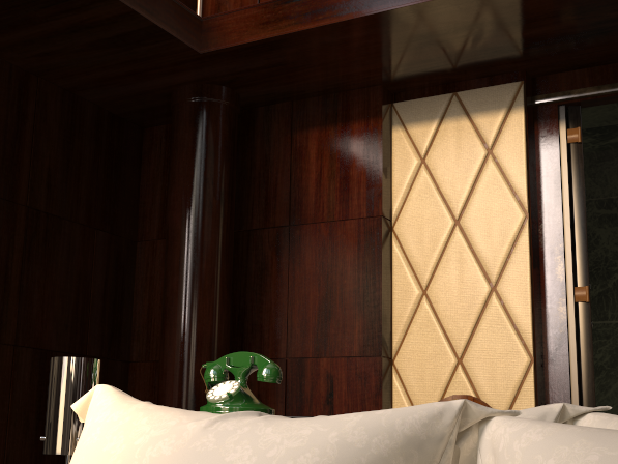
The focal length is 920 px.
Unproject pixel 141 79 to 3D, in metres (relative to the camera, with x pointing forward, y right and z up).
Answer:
(4.12, -0.76, 0.69)

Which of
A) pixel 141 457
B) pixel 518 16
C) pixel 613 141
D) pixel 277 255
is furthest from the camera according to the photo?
pixel 613 141

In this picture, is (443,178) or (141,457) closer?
(141,457)

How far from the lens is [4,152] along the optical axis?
3.87 meters

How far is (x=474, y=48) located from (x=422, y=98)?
430 mm

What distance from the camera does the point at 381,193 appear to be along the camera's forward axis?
4.05 meters

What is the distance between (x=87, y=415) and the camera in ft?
3.70

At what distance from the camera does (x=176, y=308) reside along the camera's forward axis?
3.96 meters

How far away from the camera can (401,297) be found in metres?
4.00

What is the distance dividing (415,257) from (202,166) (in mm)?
1024

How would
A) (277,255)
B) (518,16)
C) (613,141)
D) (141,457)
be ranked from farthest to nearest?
1. (613,141)
2. (277,255)
3. (518,16)
4. (141,457)

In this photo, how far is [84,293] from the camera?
13.9ft

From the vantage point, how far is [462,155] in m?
4.00

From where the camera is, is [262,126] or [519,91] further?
[262,126]

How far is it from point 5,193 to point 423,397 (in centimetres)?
197

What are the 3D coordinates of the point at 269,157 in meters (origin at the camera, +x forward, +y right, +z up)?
(4.36, -0.19, 0.35)

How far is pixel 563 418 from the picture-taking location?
4.22 feet

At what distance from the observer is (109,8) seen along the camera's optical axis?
3450mm

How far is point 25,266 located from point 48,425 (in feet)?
7.77

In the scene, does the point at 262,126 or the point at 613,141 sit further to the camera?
the point at 613,141

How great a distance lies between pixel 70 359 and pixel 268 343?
8.15 ft

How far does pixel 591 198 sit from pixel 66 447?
4235 mm

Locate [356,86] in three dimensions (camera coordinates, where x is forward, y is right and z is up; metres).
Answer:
(4.19, 0.21, 0.66)
